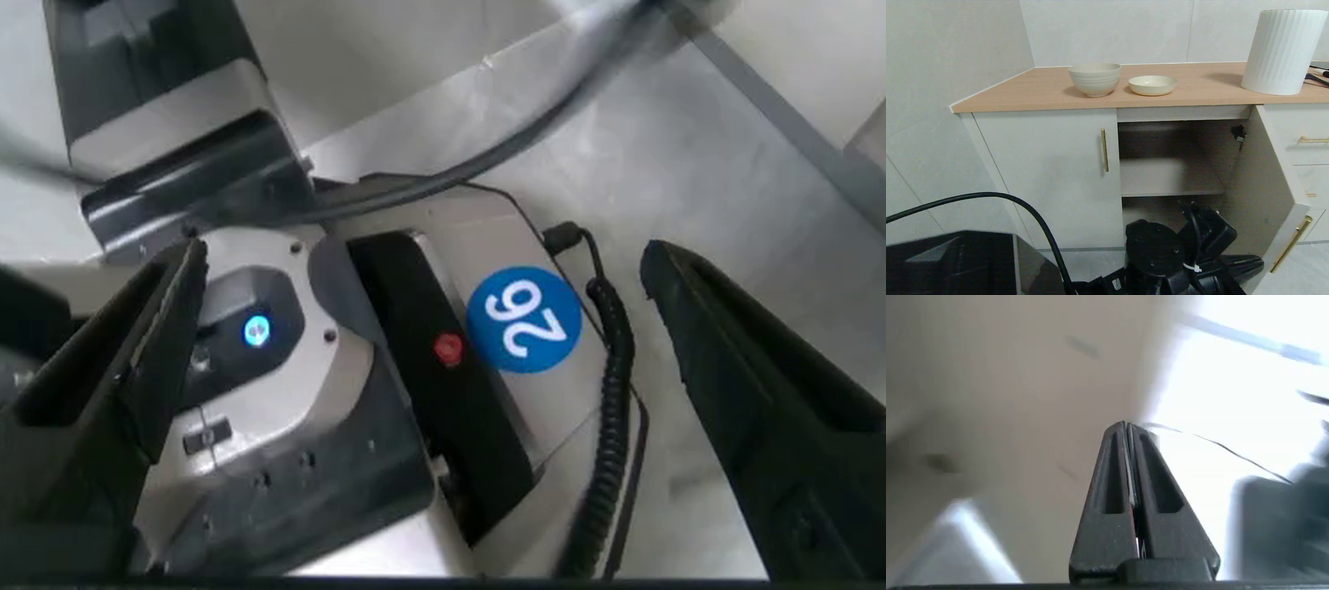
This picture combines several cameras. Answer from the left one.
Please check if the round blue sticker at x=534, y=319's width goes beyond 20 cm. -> no
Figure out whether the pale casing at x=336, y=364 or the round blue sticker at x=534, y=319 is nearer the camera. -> the pale casing
